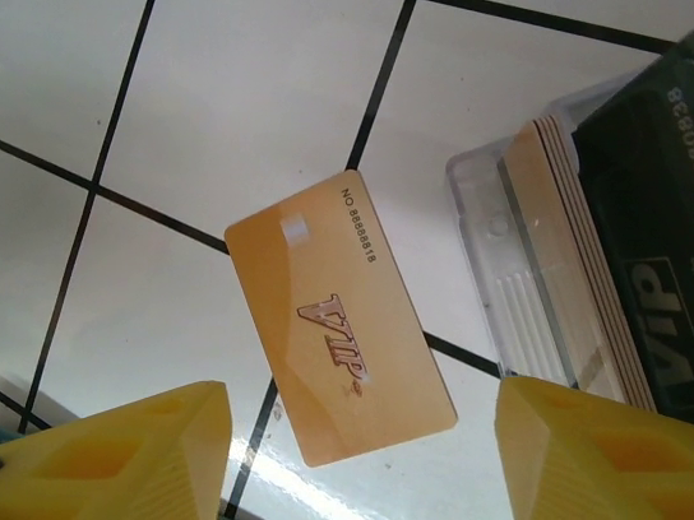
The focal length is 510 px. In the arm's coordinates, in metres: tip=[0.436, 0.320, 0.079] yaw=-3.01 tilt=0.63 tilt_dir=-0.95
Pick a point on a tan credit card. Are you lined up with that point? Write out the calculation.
Tan credit card: pixel (354, 366)
Where the gripper would land if it went straight down: (429, 348)
Error right in the image ≈ -0.024 m
Error up in the image ≈ -0.007 m
Image right, in the arm's axes = (cos(yaw), sin(yaw)) = (cos(-3.01), sin(-3.01)) = (-0.991, -0.131)
Image up, in the arm's axes = (-sin(yaw), cos(yaw)) = (0.131, -0.991)
Move = error right · image right + error up · image up = -0.024 · (-0.991, -0.131) + (-0.007) · (0.131, -0.991) = (0.023, 0.010) m
Goal = tip + move = (0.436, 0.320) + (0.023, 0.010) = (0.459, 0.330) m
Distance to move = √(0.023² + 0.010²) = 0.025 m
Lined up (within 0.02 m)? 0.025 ≥ 0.02, so no
